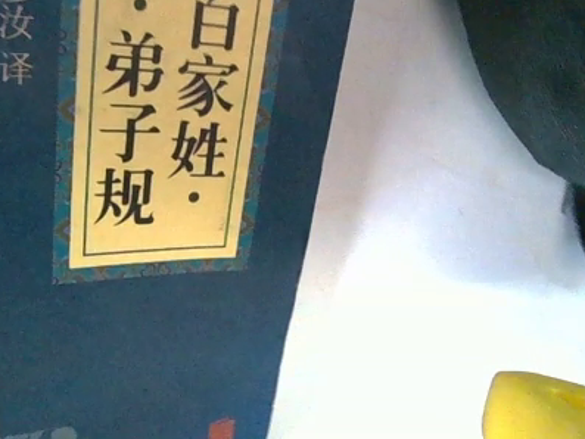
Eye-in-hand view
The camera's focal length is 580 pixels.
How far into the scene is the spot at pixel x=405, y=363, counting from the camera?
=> It's about 18 cm away.
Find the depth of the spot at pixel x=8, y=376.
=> Close to 9 cm.
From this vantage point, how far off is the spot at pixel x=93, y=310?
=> Looks like 10 cm.
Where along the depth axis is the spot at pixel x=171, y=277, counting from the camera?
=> I'd say 10 cm.
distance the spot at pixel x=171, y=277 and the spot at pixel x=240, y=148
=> I'd say 3 cm.
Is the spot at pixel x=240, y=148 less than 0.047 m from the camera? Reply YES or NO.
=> NO.
